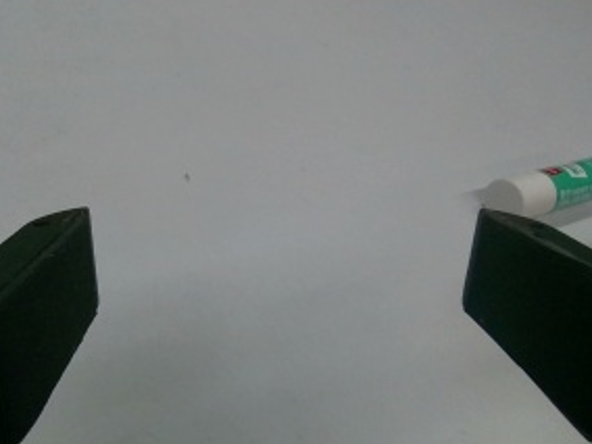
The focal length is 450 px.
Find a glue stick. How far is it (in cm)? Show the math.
Pixel: (543, 190)
Edges: (554, 168), (563, 206)
Apparent span = √((563 − 554)² + (206 − 168)²) = 39 px
Physical span ≈ 2.2 cm
Distance = focal length × physical span ÷ apparent span = 450 × 2.2 ÷ 39 = 25.4 cm
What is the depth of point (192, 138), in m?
0.256
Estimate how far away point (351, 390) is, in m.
0.181
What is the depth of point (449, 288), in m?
0.221
